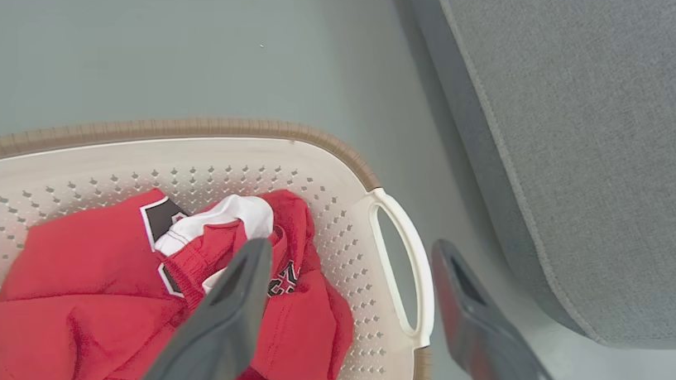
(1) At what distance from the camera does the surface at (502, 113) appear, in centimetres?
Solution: 40.9 cm
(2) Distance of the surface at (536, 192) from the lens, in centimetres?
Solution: 37.9 cm
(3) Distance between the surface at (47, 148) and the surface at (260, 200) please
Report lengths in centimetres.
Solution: 14.0 cm
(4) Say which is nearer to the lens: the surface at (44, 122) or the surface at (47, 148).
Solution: The surface at (47, 148)
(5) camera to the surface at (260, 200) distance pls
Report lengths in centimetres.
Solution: 32.3 cm
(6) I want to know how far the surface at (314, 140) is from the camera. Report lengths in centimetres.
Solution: 30.0 cm
